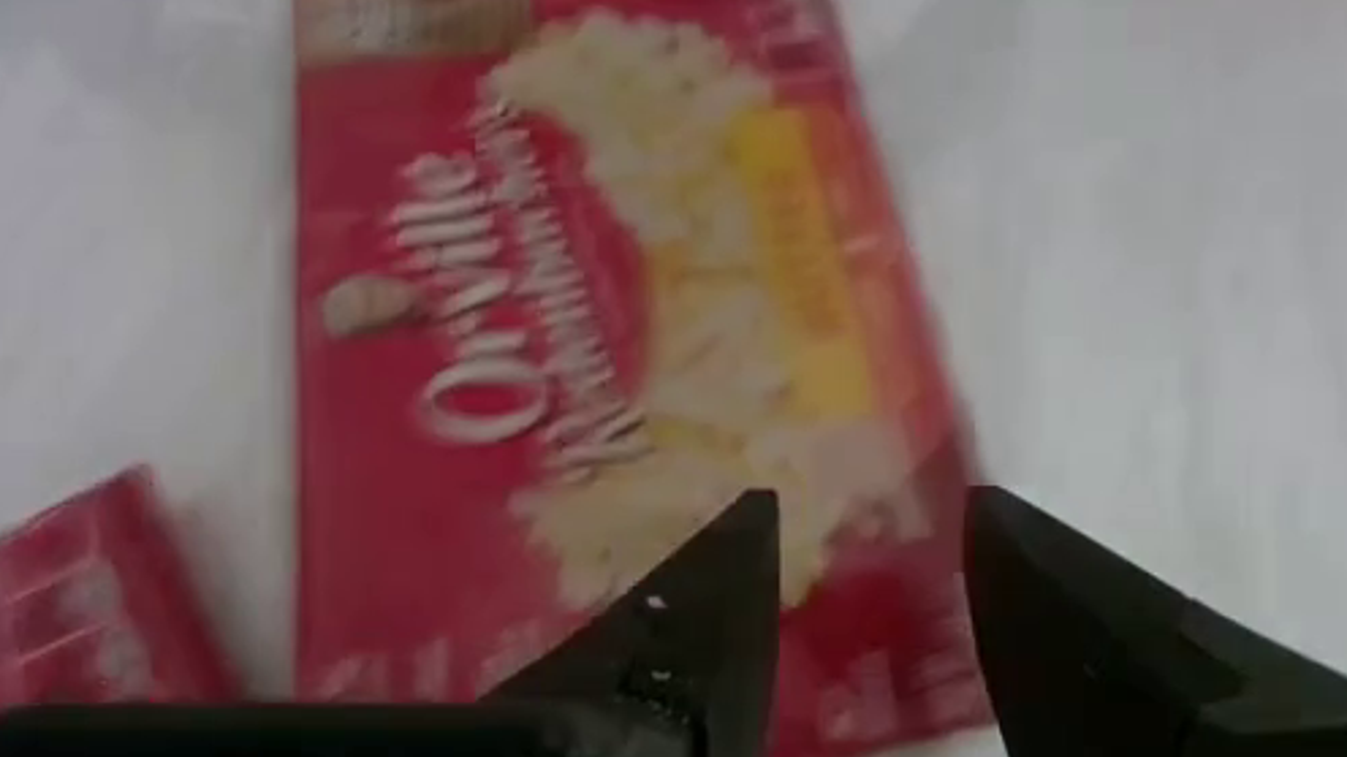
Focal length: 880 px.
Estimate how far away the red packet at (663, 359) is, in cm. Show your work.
Real span ≈ 9.8 cm
Opposite edges: (300, 369), (935, 352)
Apparent span = sqrt((935 - 300)^2 + (369 - 352)^2) = 635 px
Distance from the camera = focal length * real span / apparent span = 880 * 9.8 / 635 = 13.6 cm
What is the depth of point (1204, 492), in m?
0.152
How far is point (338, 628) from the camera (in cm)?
11.4
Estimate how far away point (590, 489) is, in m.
0.128
